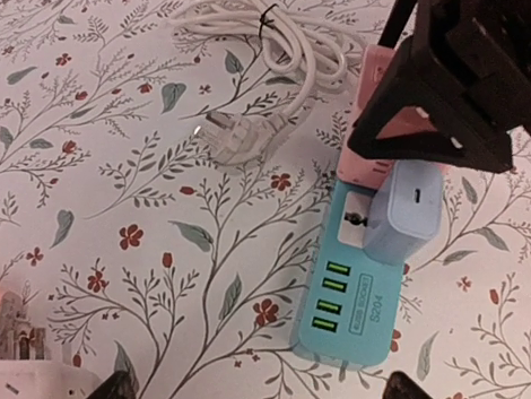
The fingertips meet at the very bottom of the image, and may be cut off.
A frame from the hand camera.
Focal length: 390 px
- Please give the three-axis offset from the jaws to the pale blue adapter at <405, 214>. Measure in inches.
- 2.6 inches right / 0.4 inches up / 3.4 inches forward
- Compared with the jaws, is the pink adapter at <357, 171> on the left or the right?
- right
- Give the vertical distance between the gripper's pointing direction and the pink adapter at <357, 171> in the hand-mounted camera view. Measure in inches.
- 0.4 inches up
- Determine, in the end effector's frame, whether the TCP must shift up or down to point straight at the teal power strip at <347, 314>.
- down
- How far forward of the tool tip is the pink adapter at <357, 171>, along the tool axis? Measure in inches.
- around 5.4 inches
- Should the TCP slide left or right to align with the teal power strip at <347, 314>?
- right
